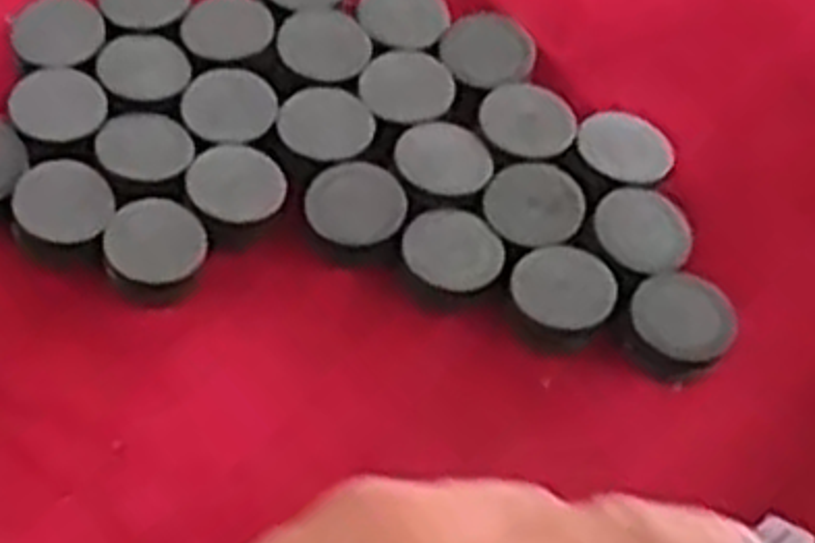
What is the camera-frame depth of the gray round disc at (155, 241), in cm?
46.3
